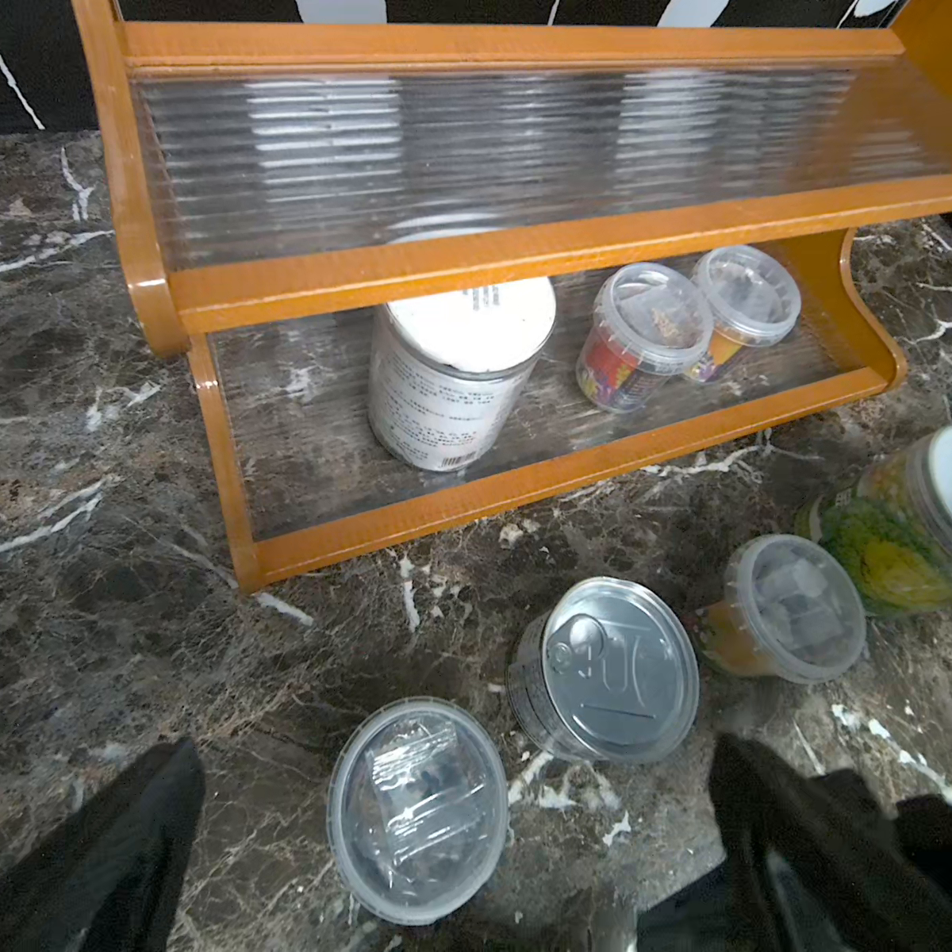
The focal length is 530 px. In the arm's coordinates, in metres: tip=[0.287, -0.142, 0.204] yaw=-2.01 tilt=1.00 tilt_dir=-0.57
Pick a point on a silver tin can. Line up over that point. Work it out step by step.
Silver tin can: at (606, 669)
Where the gripper would land: (393, 774)
Offset right in the picture ≈ 0.094 m
Offset up in the picture ≈ 0.040 m
Picture right, in the arm's axes = (cos(yaw), sin(yaw)) = (cos(-2.01), sin(-2.01)) = (-0.425, -0.905)
Picture up, in the arm's axes = (-sin(yaw), cos(yaw)) = (0.905, -0.425)
Move = offset right × picture right + offset up × picture up = 0.094 × (-0.425, -0.905) + 0.040 × (0.905, -0.425) = (-0.004, -0.102) m
New position = tip + move = (0.287, -0.142) + (-0.004, -0.102) = (0.283, -0.244) m
Distance to move = √((-0.004)² + (-0.102)²) = 0.102 m
Lined up before moving (within 0.02 m)? 0.102 ≥ 0.02, so no
